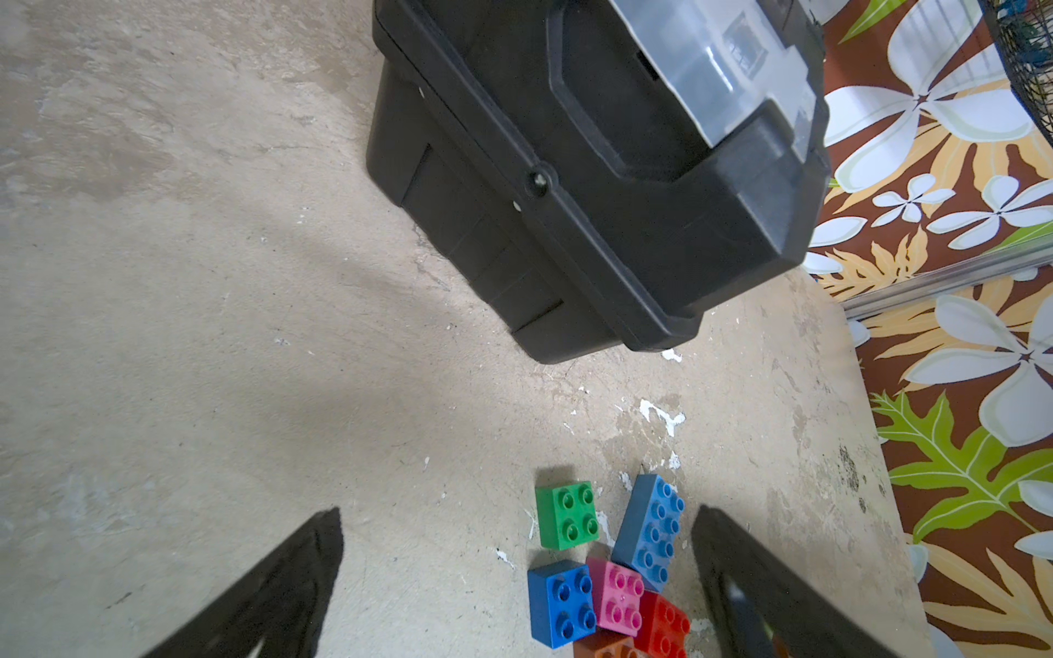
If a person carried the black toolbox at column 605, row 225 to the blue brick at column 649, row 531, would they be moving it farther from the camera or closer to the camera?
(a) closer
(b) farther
(b)
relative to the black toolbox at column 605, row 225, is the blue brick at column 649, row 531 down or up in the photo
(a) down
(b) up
(a)
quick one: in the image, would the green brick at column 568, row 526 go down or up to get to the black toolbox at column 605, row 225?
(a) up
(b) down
(a)
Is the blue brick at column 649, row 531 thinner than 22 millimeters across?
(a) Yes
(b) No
(b)
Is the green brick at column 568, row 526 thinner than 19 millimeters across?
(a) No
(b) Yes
(a)
